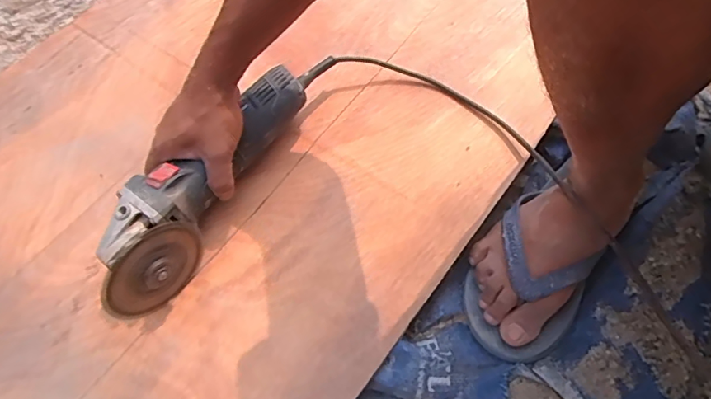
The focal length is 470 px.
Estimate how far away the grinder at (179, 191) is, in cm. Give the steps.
Edges: (277, 65), (113, 314)
Physical size ~ 30.7 cm
Apparent size = sqrt((277 - 113)**2 + (314 - 65)**2) = 298 px
Distance from the camera = focal length * physical size / apparent size = 470 * 30.7 / 298 = 48.4 cm
